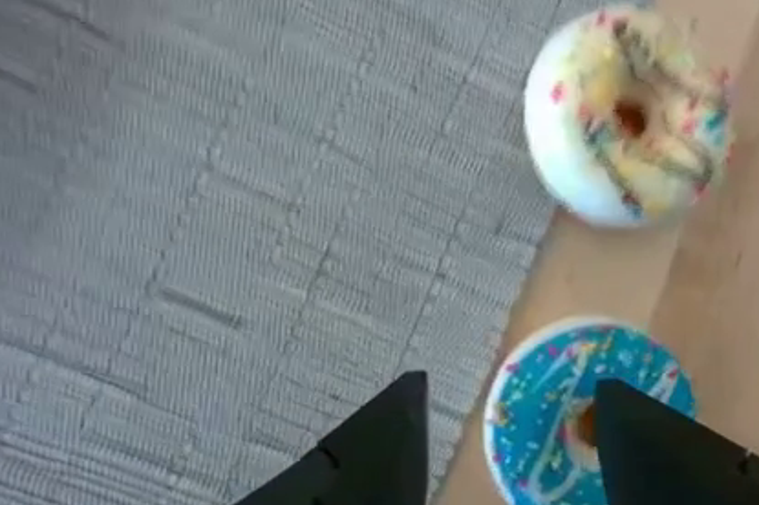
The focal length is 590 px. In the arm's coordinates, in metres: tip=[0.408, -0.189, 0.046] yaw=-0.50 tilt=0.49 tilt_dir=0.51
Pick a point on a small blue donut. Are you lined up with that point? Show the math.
Small blue donut: at (584, 350)
Where the gripper would land: (482, 390)
Error right in the image ~ 0.023 m
Error up in the image ~ 0.008 m
Image right, in the arm's axes = (cos(yaw), sin(yaw)) = (cos(-0.50), sin(-0.50)) = (0.878, -0.479)
Image up, in the arm's axes = (-sin(yaw), cos(yaw)) = (0.479, 0.878)
Move = error right * image right + error up * image up = 0.023 * (0.878, -0.479) + 0.008 * (0.479, 0.878) = (0.024, -0.004) m
New position = tip + move = (0.408, -0.189) + (0.024, -0.004) = (0.432, -0.193) m
Length of the move = sqrt(0.024**2 + (-0.004)**2) = 0.024 m
Lined up (within 0.02 m)? 0.024 >= 0.02, so no
